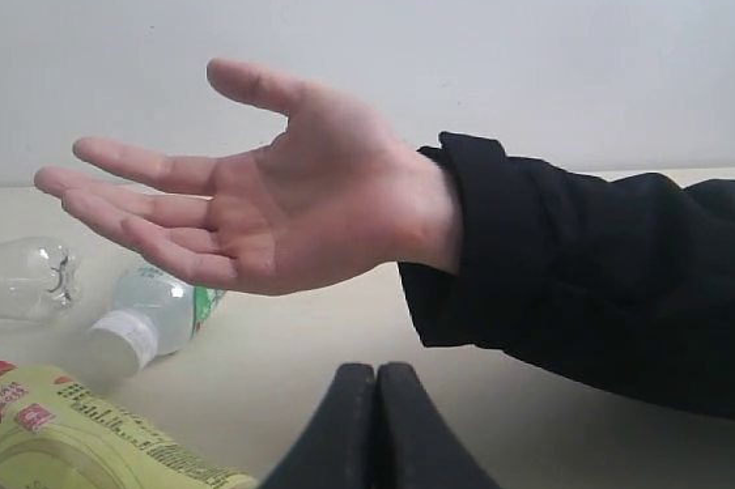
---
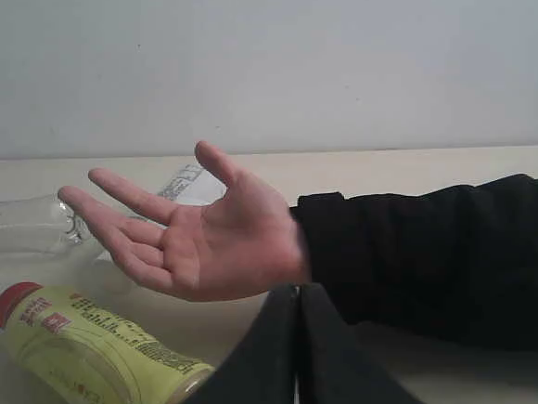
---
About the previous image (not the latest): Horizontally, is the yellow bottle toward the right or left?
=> left
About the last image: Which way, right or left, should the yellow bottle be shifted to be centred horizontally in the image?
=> right
